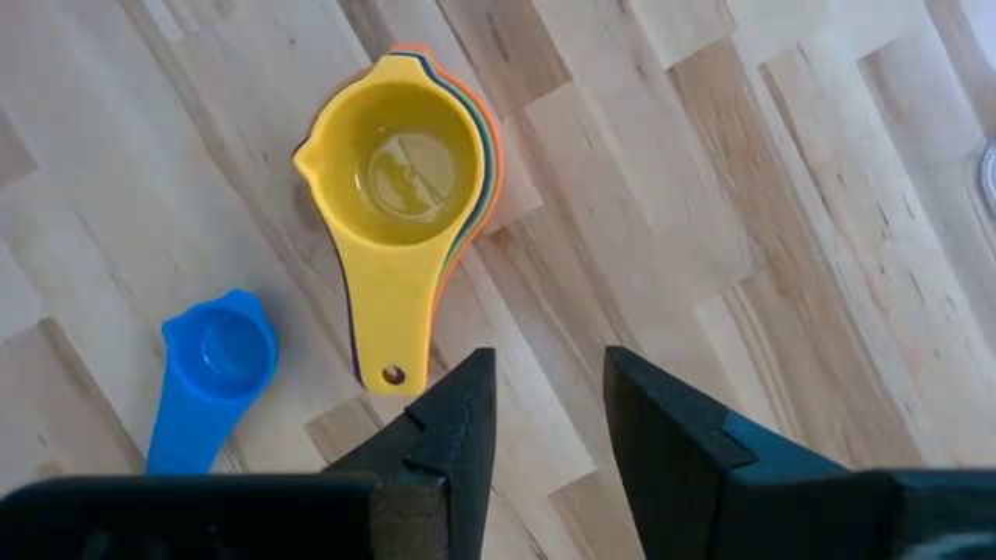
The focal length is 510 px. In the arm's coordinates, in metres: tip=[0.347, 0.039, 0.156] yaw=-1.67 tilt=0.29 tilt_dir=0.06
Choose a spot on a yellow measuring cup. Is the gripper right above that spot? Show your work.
Yellow measuring cup: at (399, 156)
Where the gripper would land: (541, 293)
Error right in the image ≈ -0.069 m
Error up in the image ≈ 0.068 m
Image right, in the arm's axes = (cos(yaw), sin(yaw)) = (cos(-1.67), sin(-1.67)) = (-0.099, -0.995)
Image up, in the arm's axes = (-sin(yaw), cos(yaw)) = (0.995, -0.099)
Move = error right × image right + error up × image up = -0.069 × (-0.099, -0.995) + 0.068 × (0.995, -0.099) = (0.074, 0.062) m
Target = tip + move = (0.347, 0.039) + (0.074, 0.062) = (0.421, 0.101) m
Length of the move = √(0.074² + 0.062²) = 0.097 m
Lined up (within 0.02 m)? 0.097 ≥ 0.02, so no
